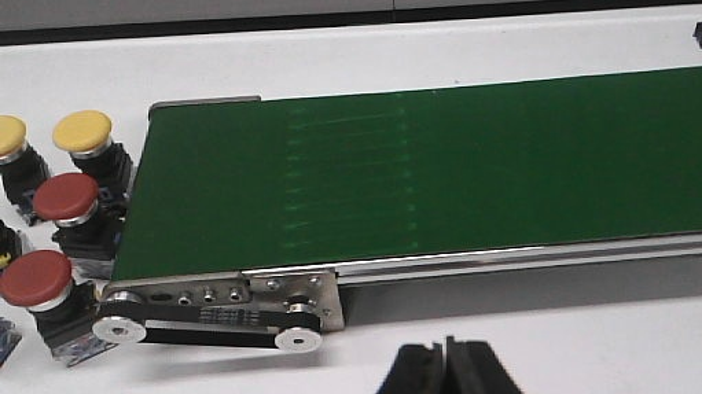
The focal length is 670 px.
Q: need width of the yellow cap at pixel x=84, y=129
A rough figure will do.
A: About 4 cm, judging by the image.
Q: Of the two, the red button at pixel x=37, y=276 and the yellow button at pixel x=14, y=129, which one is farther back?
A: The yellow button is further away.
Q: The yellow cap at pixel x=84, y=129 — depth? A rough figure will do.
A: The depth is 46 cm.
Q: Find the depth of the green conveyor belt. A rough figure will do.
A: Depth: 43 cm.
